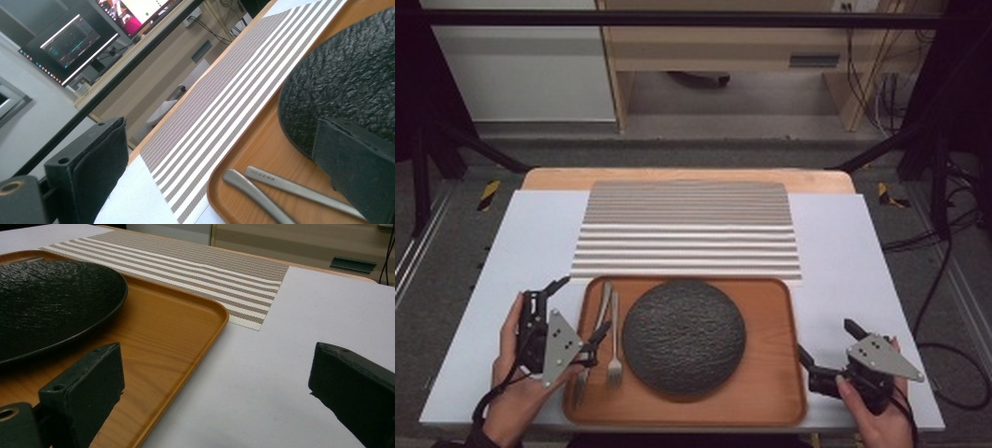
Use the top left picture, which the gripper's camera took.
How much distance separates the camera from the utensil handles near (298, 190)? About 16.7 cm.
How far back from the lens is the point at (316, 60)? 23.9 cm from the camera.
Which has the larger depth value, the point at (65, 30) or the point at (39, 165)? The point at (65, 30) is further.
